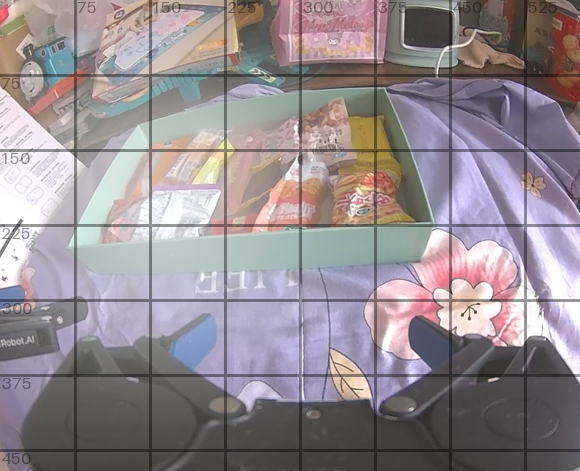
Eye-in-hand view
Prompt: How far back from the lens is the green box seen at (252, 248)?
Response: 10.0 inches.

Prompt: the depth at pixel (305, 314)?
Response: 9.9 inches.

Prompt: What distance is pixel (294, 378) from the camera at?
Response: 8.5 inches.

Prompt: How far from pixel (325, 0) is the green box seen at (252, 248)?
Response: 17.2 inches.

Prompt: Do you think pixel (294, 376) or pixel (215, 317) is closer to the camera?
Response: Pixel (294, 376).

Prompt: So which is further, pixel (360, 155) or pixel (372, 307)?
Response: Pixel (360, 155).

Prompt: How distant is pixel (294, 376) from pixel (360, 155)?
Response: 9.6 inches.

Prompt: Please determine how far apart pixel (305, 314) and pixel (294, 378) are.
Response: 2.3 inches.

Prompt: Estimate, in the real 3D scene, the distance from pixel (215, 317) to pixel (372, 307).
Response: 5.6 inches.

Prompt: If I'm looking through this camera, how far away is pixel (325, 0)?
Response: 15.1 inches.

